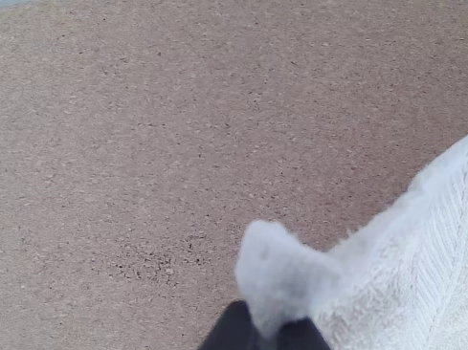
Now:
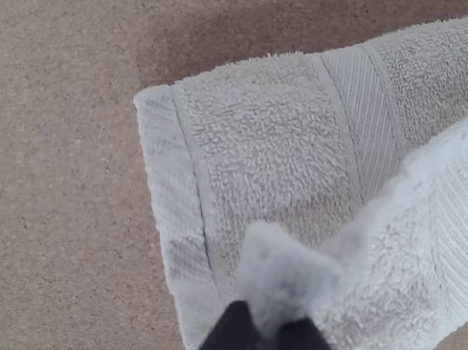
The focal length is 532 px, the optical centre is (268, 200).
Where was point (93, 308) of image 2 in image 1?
out of view
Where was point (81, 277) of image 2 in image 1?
out of view
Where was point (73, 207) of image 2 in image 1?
out of view
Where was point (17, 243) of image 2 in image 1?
out of view
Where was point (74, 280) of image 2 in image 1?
out of view
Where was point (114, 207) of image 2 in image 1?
out of view
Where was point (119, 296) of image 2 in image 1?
out of view
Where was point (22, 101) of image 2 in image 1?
out of view
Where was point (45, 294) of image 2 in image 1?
out of view
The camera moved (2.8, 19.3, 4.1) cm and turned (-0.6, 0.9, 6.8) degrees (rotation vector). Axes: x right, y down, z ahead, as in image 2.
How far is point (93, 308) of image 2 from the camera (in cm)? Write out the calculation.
Match in image 1: out of view, so can't triangulate
Depth ≈ 19.8 cm
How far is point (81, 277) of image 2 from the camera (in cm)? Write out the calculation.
Match in image 1: out of view, so can't triangulate
Depth ≈ 19.6 cm
